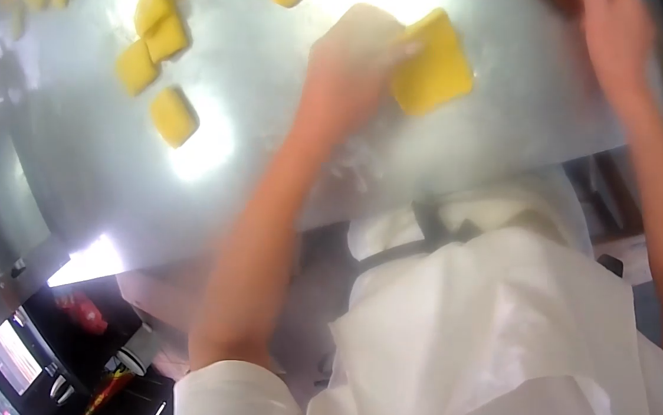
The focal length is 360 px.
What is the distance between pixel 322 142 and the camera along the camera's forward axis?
30.0 cm

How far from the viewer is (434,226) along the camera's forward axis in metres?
0.36

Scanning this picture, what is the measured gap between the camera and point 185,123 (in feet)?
1.55

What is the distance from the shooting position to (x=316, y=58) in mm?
287

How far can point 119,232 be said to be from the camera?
0.99m
